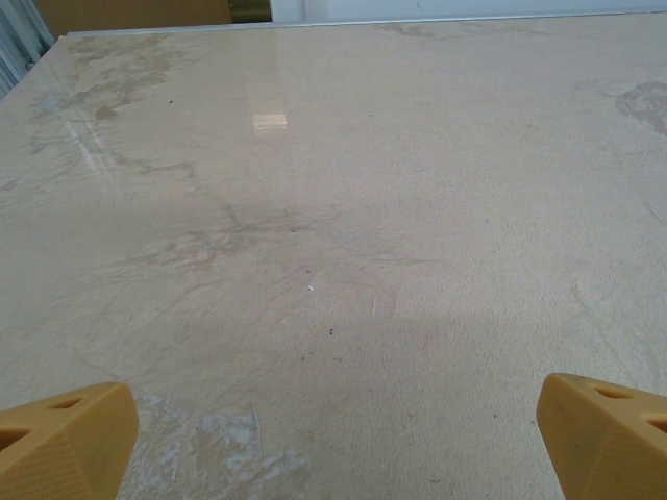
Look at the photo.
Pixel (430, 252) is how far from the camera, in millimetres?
200
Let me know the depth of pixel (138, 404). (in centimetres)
15.9
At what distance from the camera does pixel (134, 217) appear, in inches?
8.8
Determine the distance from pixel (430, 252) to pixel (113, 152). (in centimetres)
21.1
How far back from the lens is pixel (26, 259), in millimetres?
208
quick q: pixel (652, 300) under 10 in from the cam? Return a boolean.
True
